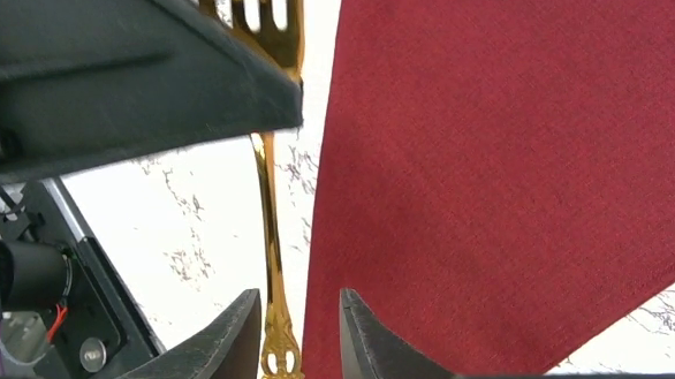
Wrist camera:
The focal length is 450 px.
The gap from the gripper tips to the gold fork is around 7.7 cm.
The gap from the gripper tips to the dark red napkin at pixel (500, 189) is around 19.5 cm.
